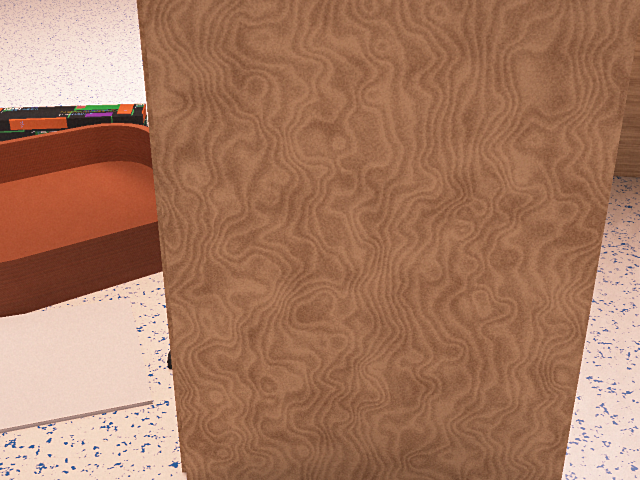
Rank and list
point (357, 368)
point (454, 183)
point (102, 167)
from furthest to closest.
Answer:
point (102, 167), point (357, 368), point (454, 183)

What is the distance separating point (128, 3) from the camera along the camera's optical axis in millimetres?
1551

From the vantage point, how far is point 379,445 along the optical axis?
0.32 metres

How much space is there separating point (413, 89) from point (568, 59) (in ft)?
0.16

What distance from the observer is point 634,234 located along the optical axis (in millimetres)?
563

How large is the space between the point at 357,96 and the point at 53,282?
0.28m

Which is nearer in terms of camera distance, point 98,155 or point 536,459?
point 536,459

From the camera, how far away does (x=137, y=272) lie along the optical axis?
50.0 centimetres

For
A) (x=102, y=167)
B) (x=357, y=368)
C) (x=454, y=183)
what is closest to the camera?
(x=454, y=183)

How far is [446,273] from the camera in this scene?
11.10 inches

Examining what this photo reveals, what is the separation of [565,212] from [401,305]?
0.07m

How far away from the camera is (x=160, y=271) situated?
51.0 cm

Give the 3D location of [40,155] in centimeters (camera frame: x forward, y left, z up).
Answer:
(65.9, 23.6, 7.1)

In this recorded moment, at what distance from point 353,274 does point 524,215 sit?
64mm

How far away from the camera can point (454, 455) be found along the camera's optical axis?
31.7 centimetres

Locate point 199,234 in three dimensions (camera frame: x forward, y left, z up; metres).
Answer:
(0.284, 0.044, 0.002)

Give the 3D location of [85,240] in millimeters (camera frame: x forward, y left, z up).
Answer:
(470, 141, 0)

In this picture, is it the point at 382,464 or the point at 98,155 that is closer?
the point at 382,464

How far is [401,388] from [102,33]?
1.10 m

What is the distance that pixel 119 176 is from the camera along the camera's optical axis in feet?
2.17

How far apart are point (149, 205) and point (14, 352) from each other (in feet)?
0.68

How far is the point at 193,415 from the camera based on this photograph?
0.32 meters
